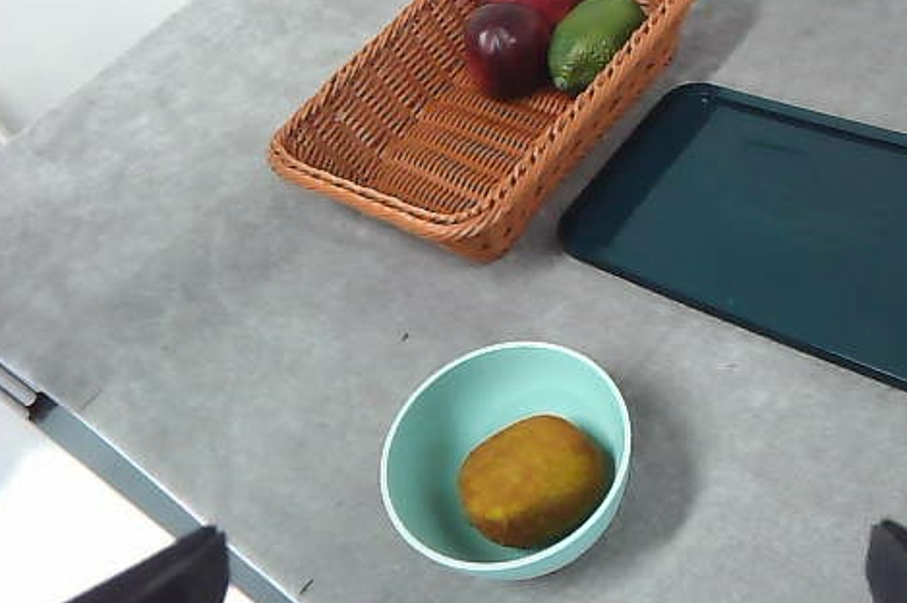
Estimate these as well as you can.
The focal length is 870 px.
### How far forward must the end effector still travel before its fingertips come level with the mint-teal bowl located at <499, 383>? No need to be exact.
31 centimetres

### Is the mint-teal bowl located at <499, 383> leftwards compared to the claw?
yes

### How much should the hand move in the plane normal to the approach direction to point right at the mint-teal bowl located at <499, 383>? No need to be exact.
2 centimetres to the left; 11 centimetres down

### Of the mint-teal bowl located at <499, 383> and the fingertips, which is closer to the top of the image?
the mint-teal bowl located at <499, 383>

